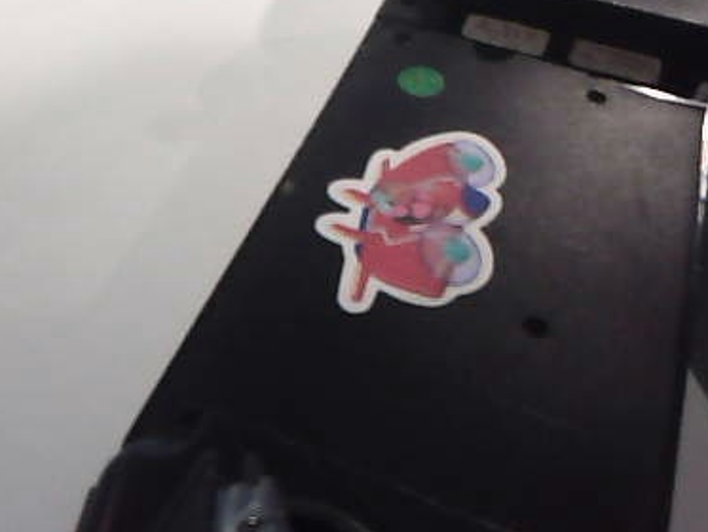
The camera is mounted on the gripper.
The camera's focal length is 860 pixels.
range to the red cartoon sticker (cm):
16
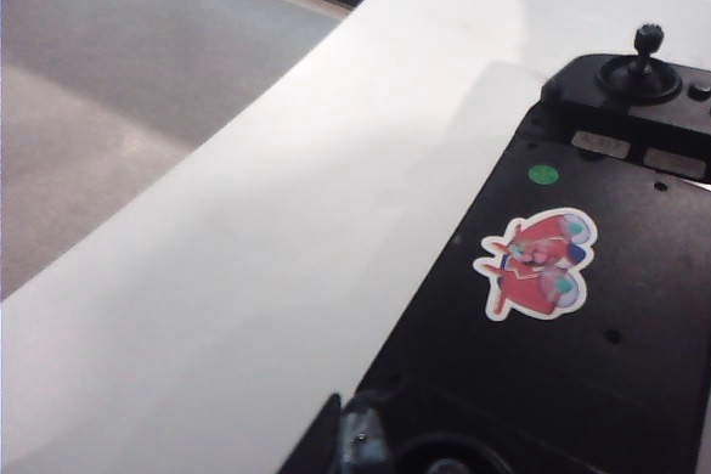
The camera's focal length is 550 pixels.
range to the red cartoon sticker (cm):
16
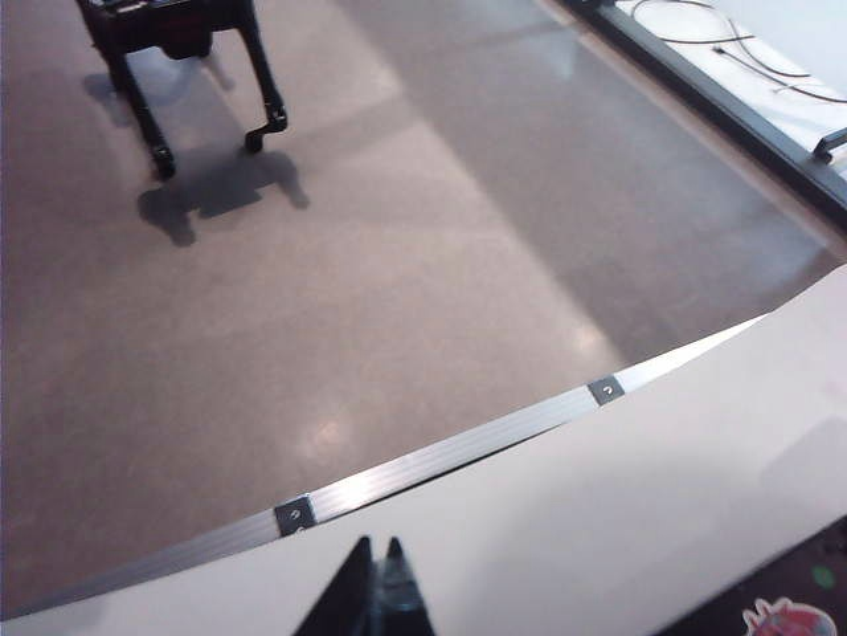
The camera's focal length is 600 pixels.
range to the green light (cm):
30
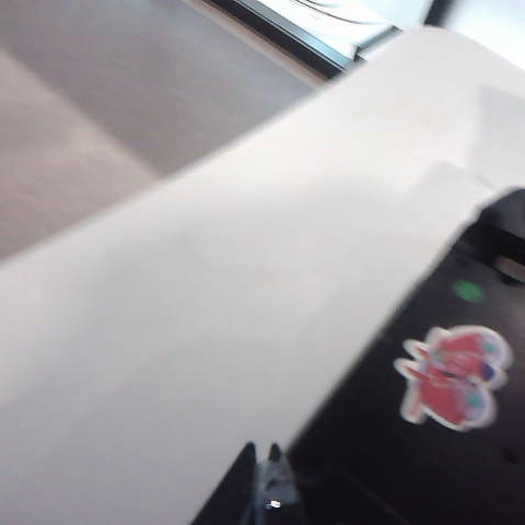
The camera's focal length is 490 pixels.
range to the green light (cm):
20
